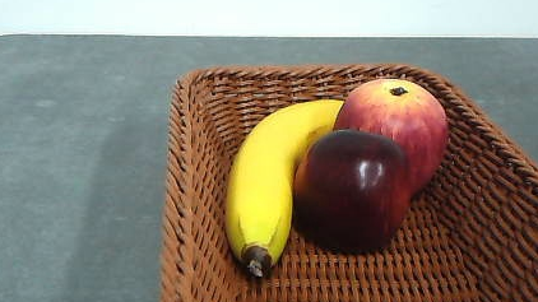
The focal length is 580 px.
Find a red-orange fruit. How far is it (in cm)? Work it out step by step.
Pixel: (397, 117)
Endpoints: (357, 87), (439, 162)
Size in pixels = √((439 - 357)² + (162 - 87)²) = 111 px
Real size ≈ 6.7 cm
Depth = focal length × real size / size in pixels = 580 × 6.7 / 111 = 35.0 cm
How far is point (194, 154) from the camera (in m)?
0.324
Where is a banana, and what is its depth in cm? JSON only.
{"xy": [268, 173], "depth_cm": 32.6}
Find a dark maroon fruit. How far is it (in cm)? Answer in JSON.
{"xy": [351, 186], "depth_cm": 30.2}
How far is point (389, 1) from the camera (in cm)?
70.4
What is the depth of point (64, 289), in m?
0.313
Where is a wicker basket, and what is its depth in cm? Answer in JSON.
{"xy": [523, 259], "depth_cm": 28.3}
